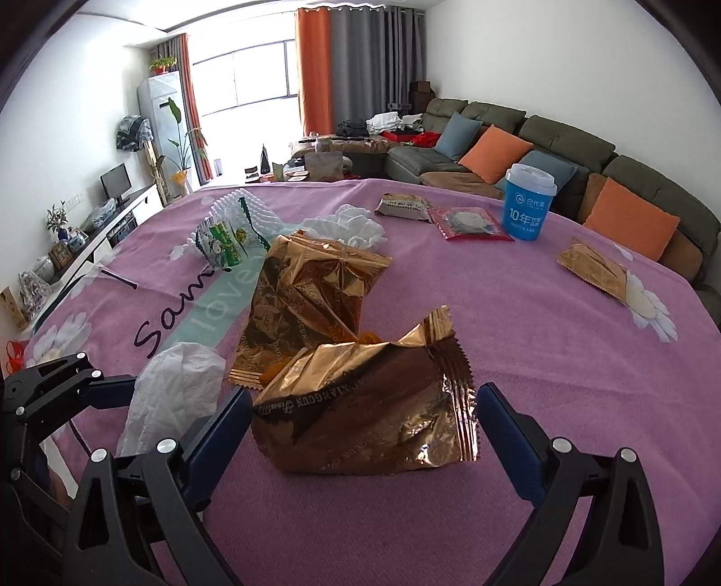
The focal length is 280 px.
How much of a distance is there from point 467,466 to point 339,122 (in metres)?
3.80

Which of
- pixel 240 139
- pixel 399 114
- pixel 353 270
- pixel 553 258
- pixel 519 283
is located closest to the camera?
pixel 353 270

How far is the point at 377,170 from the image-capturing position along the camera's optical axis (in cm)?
218.7

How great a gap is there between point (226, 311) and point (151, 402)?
0.322 ft

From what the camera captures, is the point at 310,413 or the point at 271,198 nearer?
the point at 310,413

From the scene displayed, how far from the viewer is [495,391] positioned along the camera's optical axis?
9.5cm

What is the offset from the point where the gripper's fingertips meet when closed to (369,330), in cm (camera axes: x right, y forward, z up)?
(0.3, 4.0, 2.6)

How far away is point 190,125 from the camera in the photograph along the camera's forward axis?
232.0 centimetres

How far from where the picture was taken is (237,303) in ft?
0.62

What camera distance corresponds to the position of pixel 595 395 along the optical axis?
0.12m

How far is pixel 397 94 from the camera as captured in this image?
106.14 inches

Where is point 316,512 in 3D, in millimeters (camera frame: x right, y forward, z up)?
(-20, 94, -85)

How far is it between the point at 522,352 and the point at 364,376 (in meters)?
0.12

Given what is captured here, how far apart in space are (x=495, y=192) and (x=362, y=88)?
106.21 inches

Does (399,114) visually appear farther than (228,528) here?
Yes

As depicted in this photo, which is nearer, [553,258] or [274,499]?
[274,499]

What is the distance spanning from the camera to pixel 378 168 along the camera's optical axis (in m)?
2.17

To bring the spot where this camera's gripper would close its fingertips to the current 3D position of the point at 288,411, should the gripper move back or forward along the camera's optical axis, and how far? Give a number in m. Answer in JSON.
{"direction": "back", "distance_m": 0.035}

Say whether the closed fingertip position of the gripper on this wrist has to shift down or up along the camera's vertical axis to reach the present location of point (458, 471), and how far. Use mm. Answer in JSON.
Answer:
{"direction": "down", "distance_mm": 36}

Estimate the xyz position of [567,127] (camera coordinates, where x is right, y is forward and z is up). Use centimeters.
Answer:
(116.8, 98.2, 106.1)

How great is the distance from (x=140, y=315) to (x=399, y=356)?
0.728 ft

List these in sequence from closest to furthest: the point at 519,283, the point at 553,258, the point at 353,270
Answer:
the point at 353,270
the point at 519,283
the point at 553,258

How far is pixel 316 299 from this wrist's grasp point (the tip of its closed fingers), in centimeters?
5.0

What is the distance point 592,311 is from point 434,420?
7.31 inches

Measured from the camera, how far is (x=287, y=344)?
0.14 meters

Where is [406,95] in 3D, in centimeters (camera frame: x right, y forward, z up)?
(54.6, 269.7, 277.0)

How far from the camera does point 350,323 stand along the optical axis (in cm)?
14.3
